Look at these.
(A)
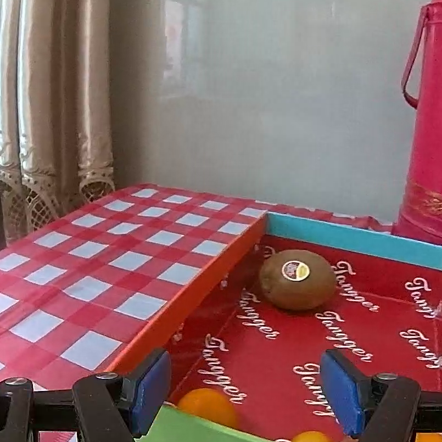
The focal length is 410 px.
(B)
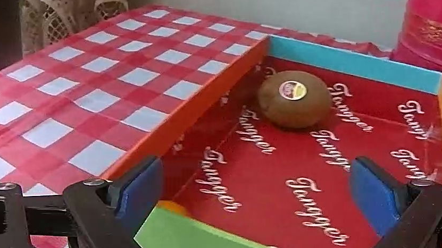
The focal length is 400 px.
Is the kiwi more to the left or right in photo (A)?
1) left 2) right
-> 2
